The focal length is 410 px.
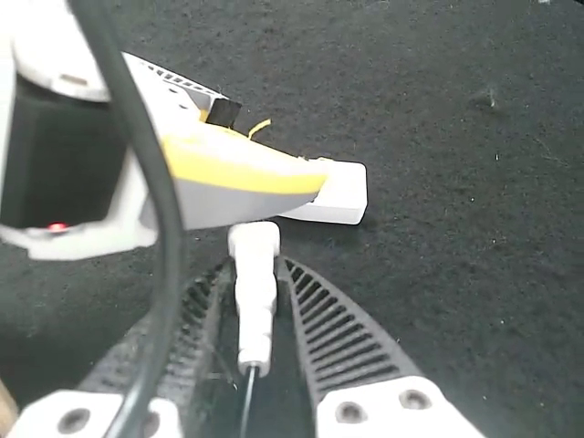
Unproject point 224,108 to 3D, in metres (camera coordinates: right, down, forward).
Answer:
(-0.025, -0.042, 0.167)

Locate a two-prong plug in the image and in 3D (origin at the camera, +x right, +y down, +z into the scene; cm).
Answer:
(254,284), at (-0.9, 2.1, 11.9)

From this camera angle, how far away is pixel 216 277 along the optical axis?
11.8cm

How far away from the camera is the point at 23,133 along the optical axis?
0.271 ft

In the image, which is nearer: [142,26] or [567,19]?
[142,26]

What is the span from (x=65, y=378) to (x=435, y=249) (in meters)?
0.19

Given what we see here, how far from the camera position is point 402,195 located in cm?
24.5

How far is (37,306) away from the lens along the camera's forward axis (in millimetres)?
200

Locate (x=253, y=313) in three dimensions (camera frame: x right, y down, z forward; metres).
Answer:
(-0.009, 0.028, 0.114)

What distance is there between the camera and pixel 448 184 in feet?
0.83

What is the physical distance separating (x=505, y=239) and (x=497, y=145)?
7.1 cm

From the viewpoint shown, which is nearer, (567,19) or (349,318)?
(349,318)

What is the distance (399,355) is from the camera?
3.44 inches

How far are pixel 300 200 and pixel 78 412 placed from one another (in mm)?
80

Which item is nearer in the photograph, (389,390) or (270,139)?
(389,390)

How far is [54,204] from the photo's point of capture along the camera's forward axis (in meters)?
0.09

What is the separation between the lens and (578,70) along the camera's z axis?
1.047 ft

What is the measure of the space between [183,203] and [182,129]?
18 millimetres
